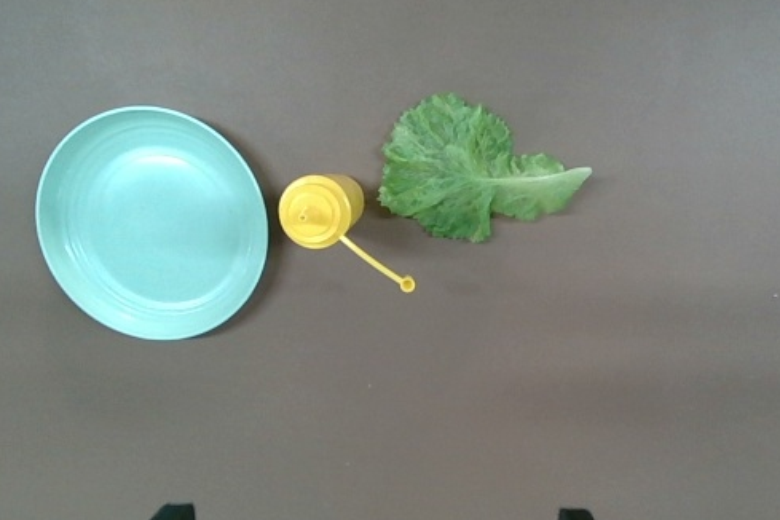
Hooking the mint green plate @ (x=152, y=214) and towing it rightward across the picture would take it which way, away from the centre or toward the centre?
toward the centre
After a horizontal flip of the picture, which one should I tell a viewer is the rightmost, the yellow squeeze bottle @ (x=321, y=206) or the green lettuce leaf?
the yellow squeeze bottle
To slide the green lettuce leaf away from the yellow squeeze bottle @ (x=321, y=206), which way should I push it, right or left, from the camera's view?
right
